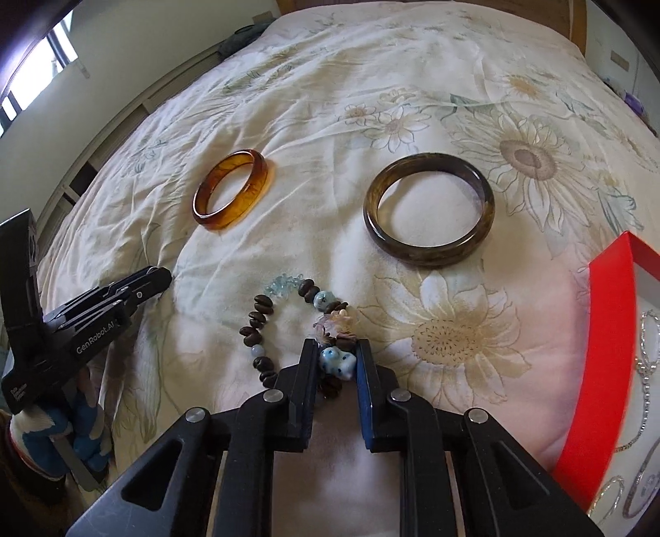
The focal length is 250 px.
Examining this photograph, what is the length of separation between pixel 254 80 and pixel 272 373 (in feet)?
1.56

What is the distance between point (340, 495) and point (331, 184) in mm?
185

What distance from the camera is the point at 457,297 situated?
0.366 ft

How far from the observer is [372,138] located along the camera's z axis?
179mm

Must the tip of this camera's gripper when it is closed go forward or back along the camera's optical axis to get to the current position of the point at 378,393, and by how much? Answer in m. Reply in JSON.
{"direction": "back", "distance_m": 0.049}

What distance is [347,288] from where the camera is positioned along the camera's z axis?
0.428ft

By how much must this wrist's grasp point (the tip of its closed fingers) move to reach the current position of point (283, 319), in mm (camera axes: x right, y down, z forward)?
(-29, -16, 4)

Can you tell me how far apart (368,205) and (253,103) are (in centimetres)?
20.7

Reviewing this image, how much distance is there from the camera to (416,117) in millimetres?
174

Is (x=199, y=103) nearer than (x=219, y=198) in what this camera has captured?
No

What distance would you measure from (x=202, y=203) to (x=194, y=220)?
0.02 meters

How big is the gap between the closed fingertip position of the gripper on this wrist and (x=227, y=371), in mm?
65

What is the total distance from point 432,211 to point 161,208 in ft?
0.73

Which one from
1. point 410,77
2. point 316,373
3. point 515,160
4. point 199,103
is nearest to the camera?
point 316,373

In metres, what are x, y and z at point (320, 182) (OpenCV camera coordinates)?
(-0.011, -0.070, 0.170)

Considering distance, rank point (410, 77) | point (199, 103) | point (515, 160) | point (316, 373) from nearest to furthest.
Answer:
point (316, 373) < point (515, 160) < point (410, 77) < point (199, 103)

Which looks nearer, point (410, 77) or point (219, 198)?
point (219, 198)

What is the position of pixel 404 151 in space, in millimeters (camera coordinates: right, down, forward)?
(49, -94, 162)

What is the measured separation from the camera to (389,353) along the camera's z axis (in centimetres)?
11.2

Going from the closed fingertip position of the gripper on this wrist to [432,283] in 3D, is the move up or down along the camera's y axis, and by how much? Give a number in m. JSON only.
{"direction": "up", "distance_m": 0.035}

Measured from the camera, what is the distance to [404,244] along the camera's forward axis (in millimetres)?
123

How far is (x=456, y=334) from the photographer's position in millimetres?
106

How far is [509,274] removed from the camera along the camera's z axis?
11.0cm

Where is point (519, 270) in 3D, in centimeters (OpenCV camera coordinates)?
(9.8, -0.6, 11.0)

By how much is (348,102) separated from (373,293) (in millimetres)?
210

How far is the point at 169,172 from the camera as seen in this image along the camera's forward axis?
0.743 ft

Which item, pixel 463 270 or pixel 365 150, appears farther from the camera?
pixel 365 150
